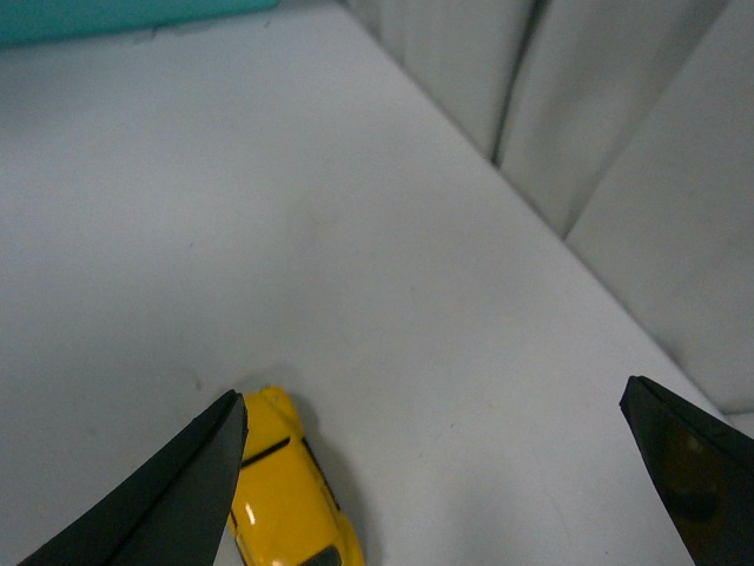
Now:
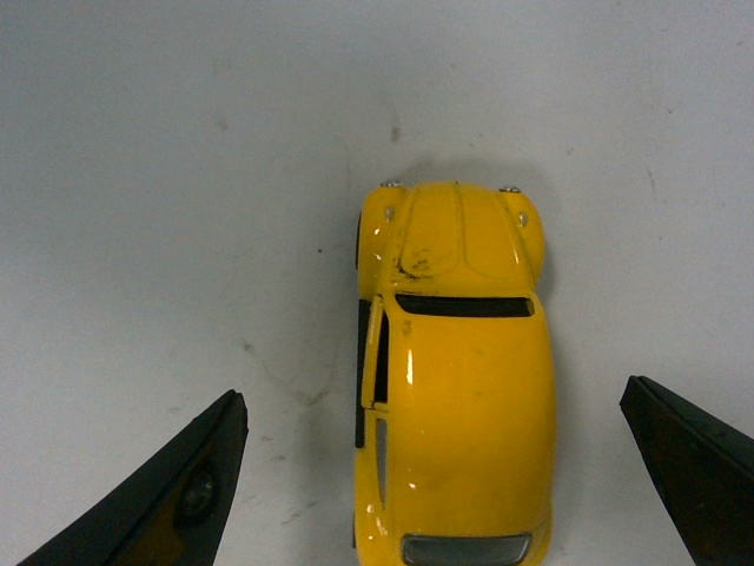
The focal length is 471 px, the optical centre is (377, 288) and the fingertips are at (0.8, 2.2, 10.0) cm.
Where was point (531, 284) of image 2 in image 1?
[292, 428]
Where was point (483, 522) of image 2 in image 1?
[308, 551]
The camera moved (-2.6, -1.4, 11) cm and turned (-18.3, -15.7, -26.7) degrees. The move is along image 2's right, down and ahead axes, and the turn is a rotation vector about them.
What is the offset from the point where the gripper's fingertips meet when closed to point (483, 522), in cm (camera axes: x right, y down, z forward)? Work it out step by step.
In image 1: (308, 551)
Lens distortion: small
Without the rotation = (308, 551) rotated by (18.3, 15.7, 26.7) degrees = (370, 356)
Disparity in y = 356 - 522 = -166 px
Pixels from centre = 356 - 288 = 68 px
Depth = (focal length × move down - pixels from centre × move ahead) / disparity = (471 × (-1.4) - 68 × 11) / (-166) = (-659.4 - 748) / (-166) = -1407.4 / (-166) = 8.5 cm
Right of the camera = (x - centre x) × depth / focal length = (483 - 377) × 8.5 / 471 = 1.9 cm
Down from the camera = (y - centre y) × depth / focal length = (522 - 288) × 8.5 / 471 = 4.2 cm
Offset = (right, down, depth) - fingertips = (1.9, 4.2, 8.5) - (0.8, 2.2, 10.0) = (1.1, 2.0, -1.5) cm
Is that point where the fingertips would close? yes
